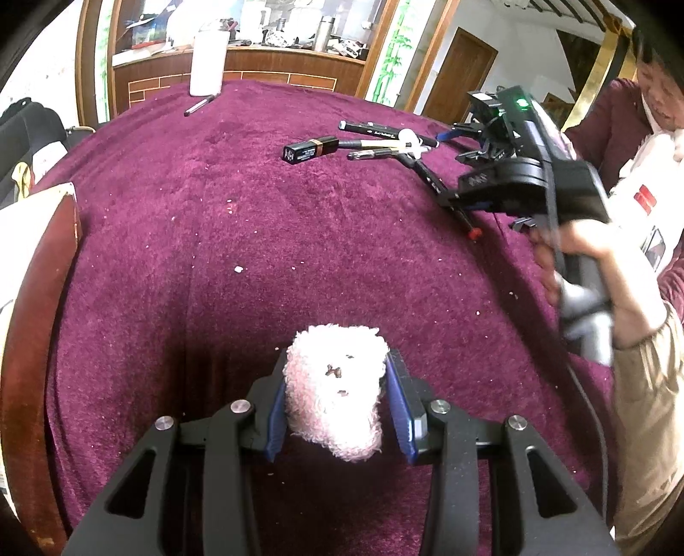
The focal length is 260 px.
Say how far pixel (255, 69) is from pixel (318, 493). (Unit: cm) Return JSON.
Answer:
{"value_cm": 121.8}
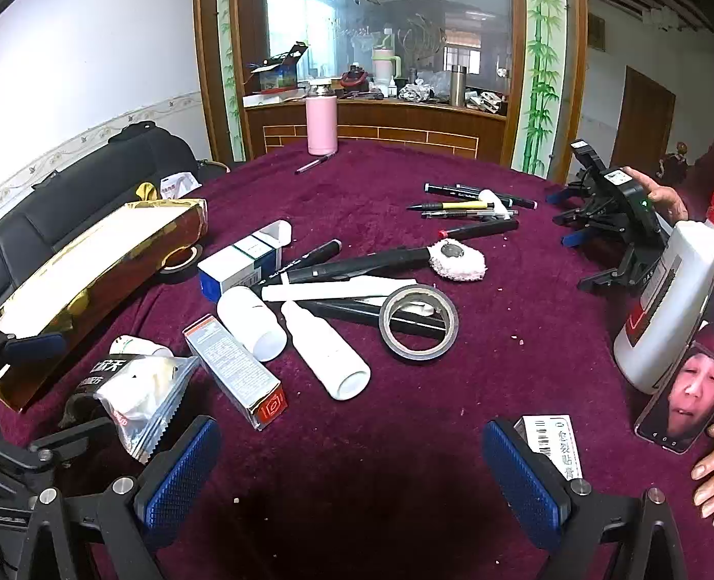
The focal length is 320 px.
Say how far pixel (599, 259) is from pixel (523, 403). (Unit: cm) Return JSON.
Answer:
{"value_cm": 31.0}
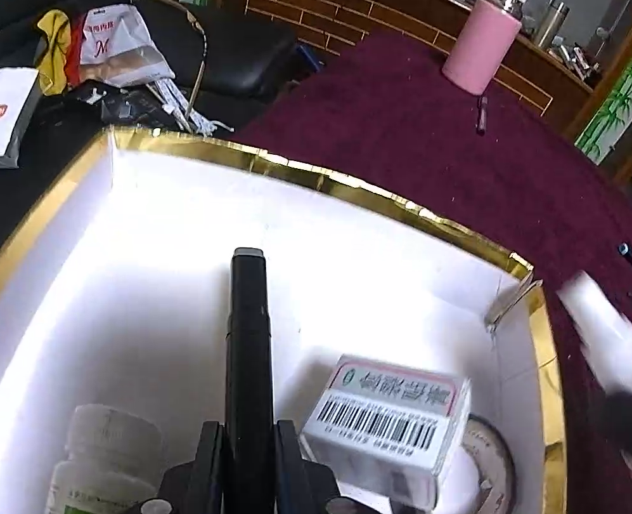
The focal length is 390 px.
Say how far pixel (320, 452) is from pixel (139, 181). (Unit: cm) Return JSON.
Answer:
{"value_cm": 13.9}
